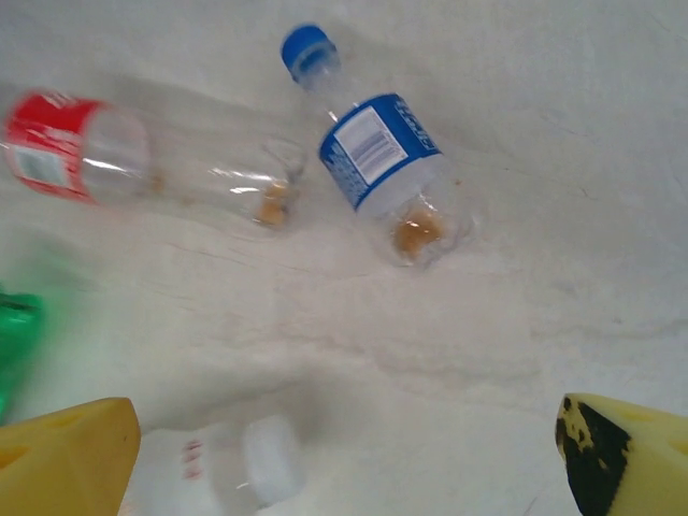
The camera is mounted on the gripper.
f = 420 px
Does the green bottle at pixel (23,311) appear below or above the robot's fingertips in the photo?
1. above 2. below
1.
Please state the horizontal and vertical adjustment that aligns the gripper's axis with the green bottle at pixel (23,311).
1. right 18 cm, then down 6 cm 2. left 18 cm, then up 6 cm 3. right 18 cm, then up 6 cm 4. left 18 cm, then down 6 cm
4.
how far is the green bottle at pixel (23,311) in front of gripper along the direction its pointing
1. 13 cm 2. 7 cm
1.
